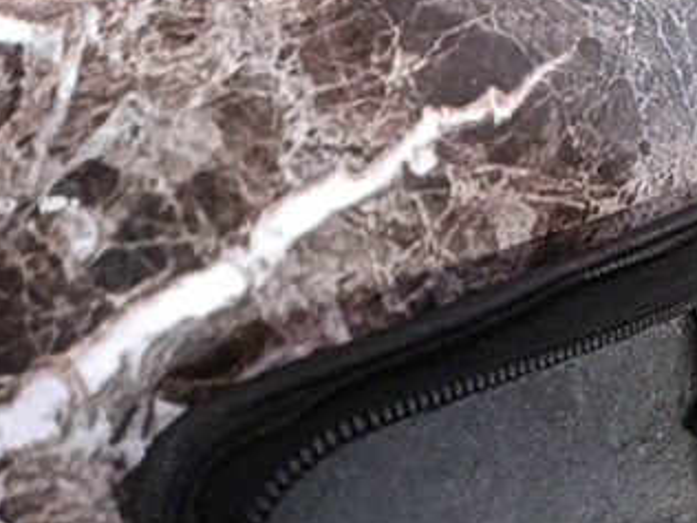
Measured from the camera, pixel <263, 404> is 9.2cm away.
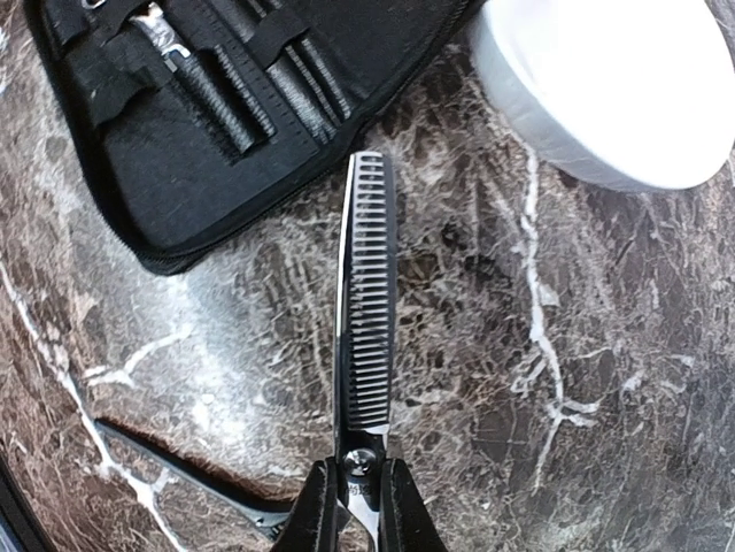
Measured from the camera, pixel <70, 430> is 16.6cm away.
